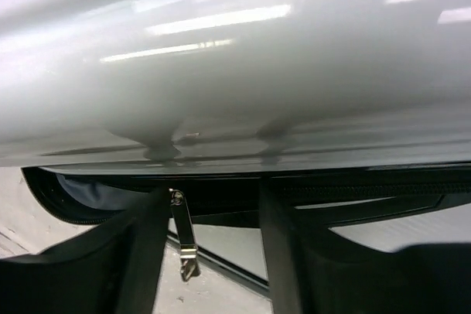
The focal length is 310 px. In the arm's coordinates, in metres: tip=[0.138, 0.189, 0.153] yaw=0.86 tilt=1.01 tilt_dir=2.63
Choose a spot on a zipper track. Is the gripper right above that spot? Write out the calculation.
Zipper track: at (363, 192)
Where the gripper would land: (235, 190)
Gap right in the picture ≈ 0.071 m
Gap up in the picture ≈ -0.002 m
Picture right, in the arm's axes = (cos(yaw), sin(yaw)) = (cos(0.86), sin(0.86)) = (0.652, 0.758)
Picture up, in the arm's axes = (-sin(yaw), cos(yaw)) = (-0.758, 0.652)
Move = gap right × picture right + gap up × picture up = 0.071 × (0.652, 0.758) + (-0.002) × (-0.758, 0.652) = (0.048, 0.053) m
Goal = tip + move = (0.138, 0.189) + (0.048, 0.053) = (0.186, 0.242) m
Distance to move = √(0.048² + 0.053²) = 0.072 m
Lined up (within 0.02 m)? 0.072 ≥ 0.02, so no
